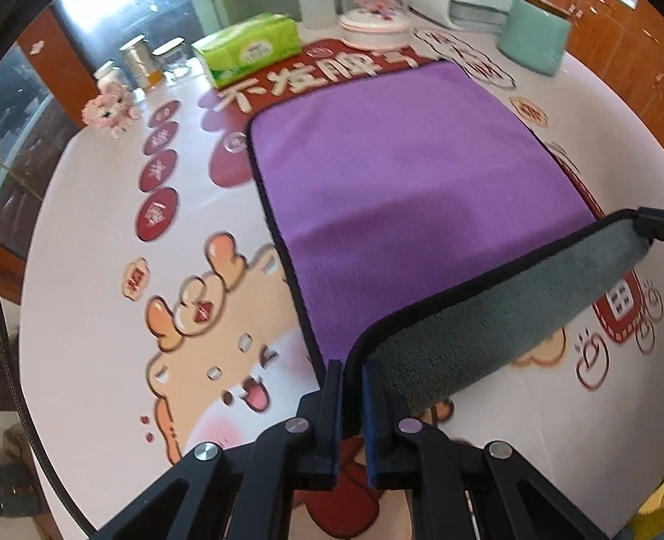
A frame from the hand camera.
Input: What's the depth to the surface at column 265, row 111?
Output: Approx. 27.9 centimeters
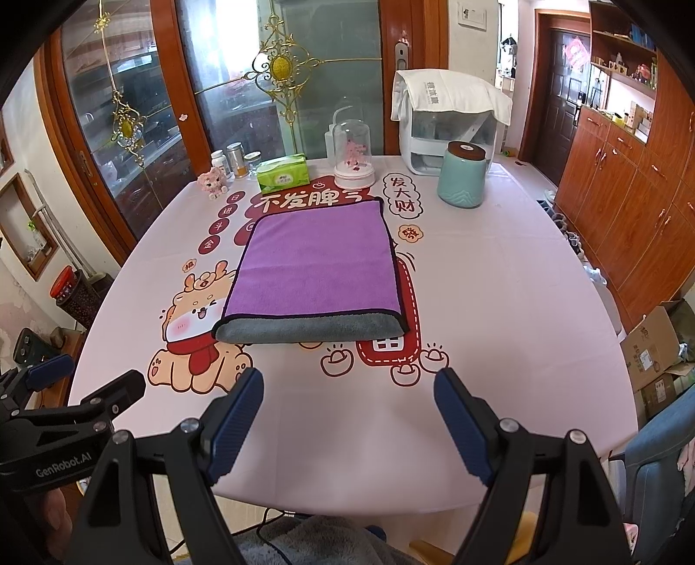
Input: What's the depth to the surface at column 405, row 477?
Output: Approx. 25.4 centimeters
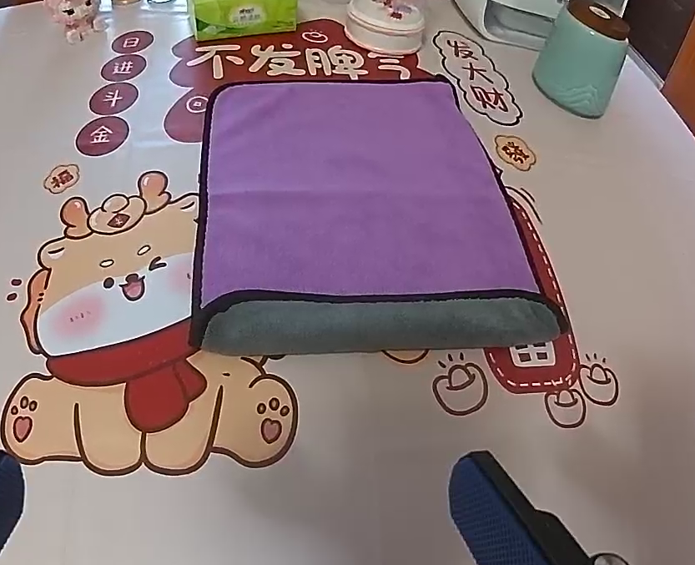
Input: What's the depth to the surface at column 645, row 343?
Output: Approx. 42.3 centimeters
